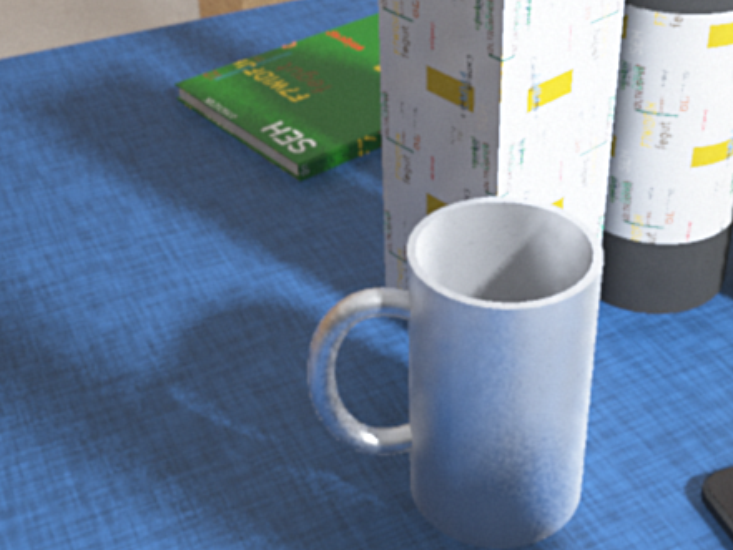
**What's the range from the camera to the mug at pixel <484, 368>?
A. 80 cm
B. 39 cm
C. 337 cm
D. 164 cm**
B

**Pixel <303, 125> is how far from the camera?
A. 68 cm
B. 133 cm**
A

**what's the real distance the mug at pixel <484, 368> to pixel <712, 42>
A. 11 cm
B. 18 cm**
B

